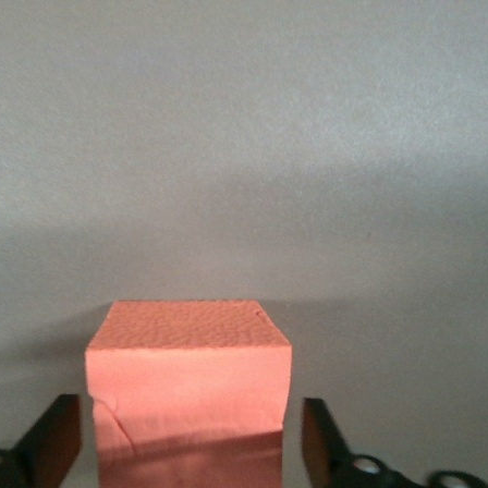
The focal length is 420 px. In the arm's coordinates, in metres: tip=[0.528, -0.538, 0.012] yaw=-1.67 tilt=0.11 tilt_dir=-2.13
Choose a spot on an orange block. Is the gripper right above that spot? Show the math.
Orange block: pixel (187, 370)
Spot straight below the gripper: (191, 425)
Error right in the image ≈ -0.002 m
Error up in the image ≈ 0.038 m
Image right, in the arm's axes = (cos(yaw), sin(yaw)) = (cos(-1.67), sin(-1.67)) = (-0.099, -0.995)
Image up, in the arm's axes = (-sin(yaw), cos(yaw)) = (0.995, -0.099)
Move = error right × image right + error up × image up = -0.002 × (-0.099, -0.995) + 0.038 × (0.995, -0.099) = (0.038, -0.002) m
Target = tip + move = (0.528, -0.538) + (0.038, -0.002) = (0.566, -0.540) m
Length of the move = √(0.038² + (-0.002)²) = 0.038 m
Lined up (within 0.02 m)? 0.038 ≥ 0.02, so no
